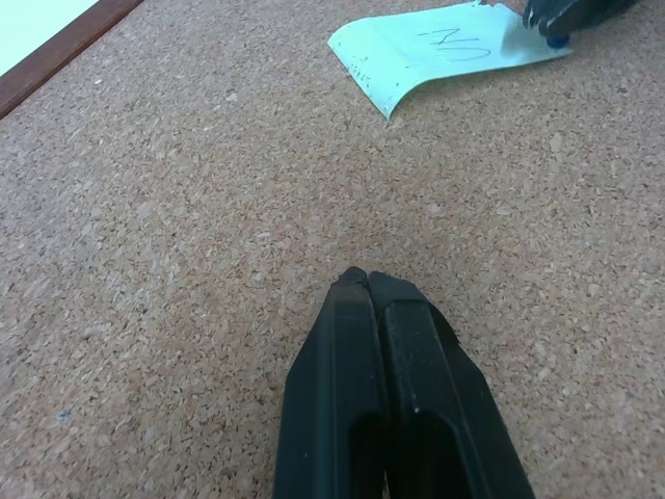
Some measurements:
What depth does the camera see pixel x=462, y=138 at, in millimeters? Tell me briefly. Close to 130 millimetres.
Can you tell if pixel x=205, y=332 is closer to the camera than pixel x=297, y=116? Yes
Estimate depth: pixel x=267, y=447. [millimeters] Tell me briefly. Close to 89 millimetres.
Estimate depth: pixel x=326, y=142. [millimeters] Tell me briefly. Roughly 133 millimetres from the viewpoint.
